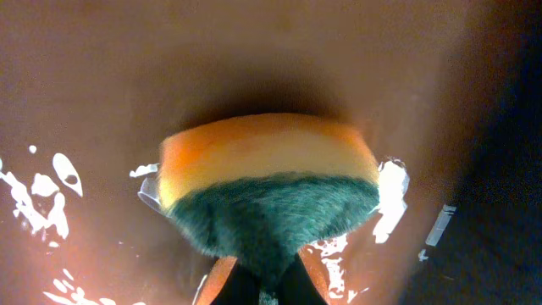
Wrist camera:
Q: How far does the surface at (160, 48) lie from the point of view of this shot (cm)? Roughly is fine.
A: approx. 7 centimeters
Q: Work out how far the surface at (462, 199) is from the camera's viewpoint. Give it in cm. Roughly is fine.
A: approx. 11 centimeters
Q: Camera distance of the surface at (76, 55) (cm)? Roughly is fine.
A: approx. 7 centimeters
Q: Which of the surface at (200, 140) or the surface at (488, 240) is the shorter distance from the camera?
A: the surface at (200, 140)
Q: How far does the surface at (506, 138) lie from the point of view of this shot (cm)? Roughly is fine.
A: approx. 9 centimeters
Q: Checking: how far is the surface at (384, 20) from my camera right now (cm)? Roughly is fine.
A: approx. 7 centimeters
